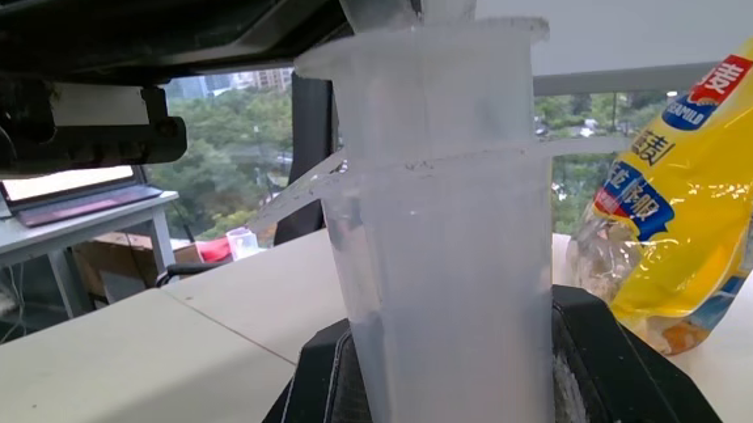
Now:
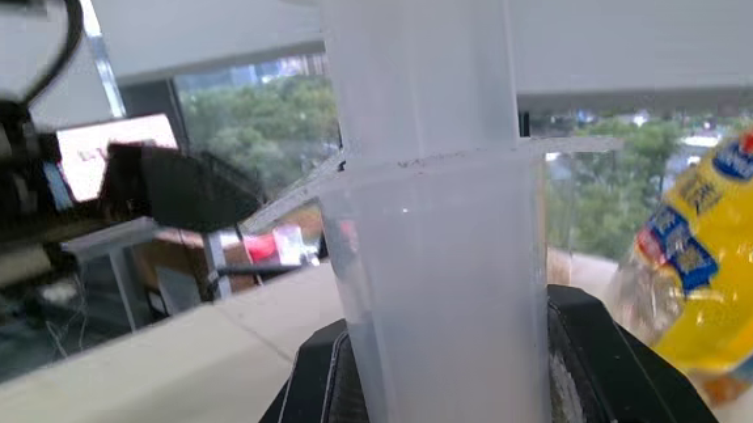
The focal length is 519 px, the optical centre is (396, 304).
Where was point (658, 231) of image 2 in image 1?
[613, 186]
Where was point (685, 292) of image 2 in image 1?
[642, 240]
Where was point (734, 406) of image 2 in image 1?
[693, 354]
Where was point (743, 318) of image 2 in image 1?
[699, 261]
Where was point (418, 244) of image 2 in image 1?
moved
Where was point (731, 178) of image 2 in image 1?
[681, 128]
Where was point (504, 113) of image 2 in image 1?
moved
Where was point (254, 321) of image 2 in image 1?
[205, 302]
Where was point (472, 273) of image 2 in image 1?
moved
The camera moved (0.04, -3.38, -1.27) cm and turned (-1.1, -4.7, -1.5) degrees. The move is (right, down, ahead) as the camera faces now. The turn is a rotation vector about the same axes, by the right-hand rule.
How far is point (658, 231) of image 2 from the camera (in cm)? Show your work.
In image 1: (613, 186)
Lens distortion: small
Without the rotation = (613, 186) rotated by (1.1, 4.7, 1.5) degrees = (669, 177)
Shift in y = 177 − 231 = -54 px
Pixels from centre = 177 − 304 = -127 px
Depth = (focal length × move down − pixels from centre × move ahead) / shift = (519 × (-3.38) − (-127) × (-1.27)) / (-54) = (-1754.22 − 161.29) / (-54) = -1915.51 / (-54) = 35.5 cm
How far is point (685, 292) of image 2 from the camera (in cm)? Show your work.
In image 1: (642, 240)
Lens distortion: small
Without the rotation = (642, 240) rotated by (1.1, 4.7, 1.5) degrees = (699, 234)
Shift in y = 234 − 292 = -58 px
Pixels from centre = 234 − 304 = -70 px
Depth = (focal length × move down − pixels from centre × move ahead) / shift = (519 × (-3.38) − (-70) × (-1.27)) / (-58) = (-1754.22 − 88.9) / (-58) = -1843.12 / (-58) = 31.8 cm
